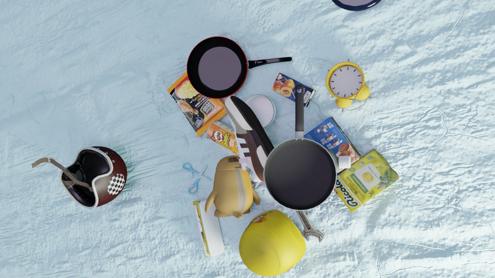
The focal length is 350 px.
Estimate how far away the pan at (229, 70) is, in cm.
120.0
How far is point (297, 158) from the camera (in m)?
0.994
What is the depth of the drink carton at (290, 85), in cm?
114.9
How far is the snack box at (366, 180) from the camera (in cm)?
108.6
